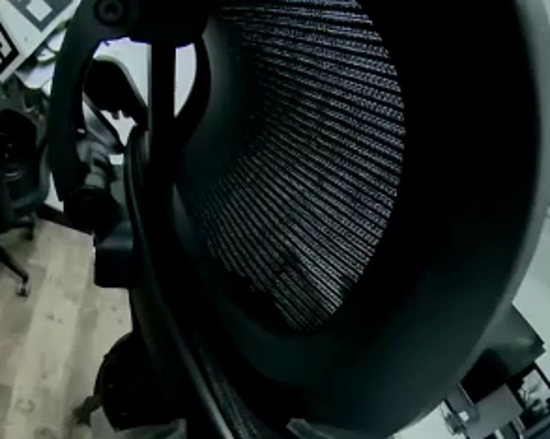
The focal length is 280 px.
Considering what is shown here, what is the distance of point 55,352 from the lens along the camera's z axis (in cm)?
81.0

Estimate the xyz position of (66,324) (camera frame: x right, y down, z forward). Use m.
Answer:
(-0.883, 0.412, 0.940)

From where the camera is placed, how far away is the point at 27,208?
773 millimetres

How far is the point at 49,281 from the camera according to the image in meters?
1.041

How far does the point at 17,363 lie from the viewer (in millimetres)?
670

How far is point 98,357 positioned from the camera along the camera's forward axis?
0.925 meters

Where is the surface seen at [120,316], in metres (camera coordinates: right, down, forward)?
(-0.748, 0.452, 1.178)

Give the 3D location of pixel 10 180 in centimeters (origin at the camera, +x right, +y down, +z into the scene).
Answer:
(-85.8, -17.6, 71.3)

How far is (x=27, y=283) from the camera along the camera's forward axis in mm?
901

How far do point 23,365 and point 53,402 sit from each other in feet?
0.603

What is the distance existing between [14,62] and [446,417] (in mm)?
1411

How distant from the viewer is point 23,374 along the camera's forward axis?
2.148 feet

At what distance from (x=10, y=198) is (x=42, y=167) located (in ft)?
0.500

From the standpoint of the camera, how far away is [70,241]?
132.8 cm

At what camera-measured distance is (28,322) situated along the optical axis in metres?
0.822
